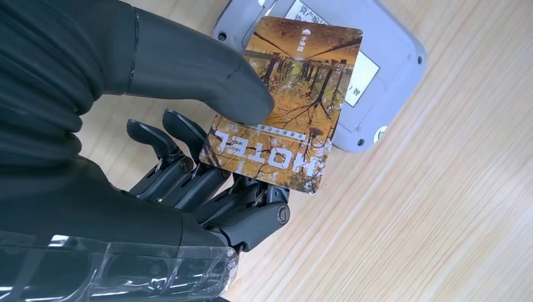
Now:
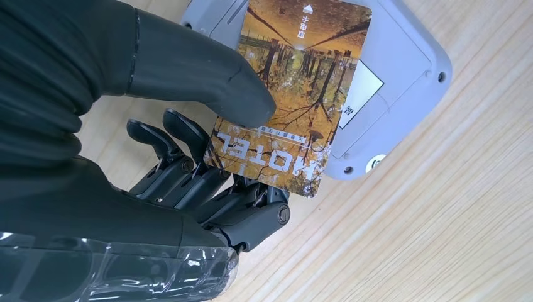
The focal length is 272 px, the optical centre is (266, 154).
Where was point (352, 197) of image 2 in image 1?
[355, 171]
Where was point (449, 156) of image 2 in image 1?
[425, 129]
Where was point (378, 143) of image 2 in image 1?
[377, 115]
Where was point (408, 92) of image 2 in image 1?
[396, 72]
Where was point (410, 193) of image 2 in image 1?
[400, 163]
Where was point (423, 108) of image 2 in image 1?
[408, 84]
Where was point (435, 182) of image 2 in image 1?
[417, 152]
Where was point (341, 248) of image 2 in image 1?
[349, 221]
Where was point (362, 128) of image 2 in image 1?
[365, 103]
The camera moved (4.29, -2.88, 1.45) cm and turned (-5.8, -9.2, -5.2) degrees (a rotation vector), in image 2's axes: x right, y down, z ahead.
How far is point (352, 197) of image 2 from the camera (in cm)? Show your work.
Match in image 1: (355, 171)
Lens distortion: small
With the camera's turn undone = (355, 171) rotated by (5.8, 9.2, 5.2) degrees = (405, 154)
Shift in x = 405 − 352 = 53 px
Pixels from centre = 405 − 266 = 139 px
Depth = (focal length × move right − pixels from centre × move ahead) ÷ shift = (272 × 4.29 − 139 × 1.45) ÷ 53 = (1166.88 − 201.55) ÷ 53 = 965.33 ÷ 53 = 18.2 cm
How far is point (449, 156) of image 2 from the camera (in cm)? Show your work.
Match in image 1: (425, 129)
Lens distortion: small
With the camera's turn undone = (425, 129) rotated by (5.8, 9.2, 5.2) degrees = (496, 115)
Shift in x = 496 − 449 = 47 px
Pixels from centre = 496 − 266 = 230 px
Depth = (focal length × move right − pixels from centre × move ahead) ÷ shift = (272 × 4.29 − 230 × 1.45) ÷ 47 = (1166.88 − 333.5) ÷ 47 = 833.38 ÷ 47 = 17.7 cm
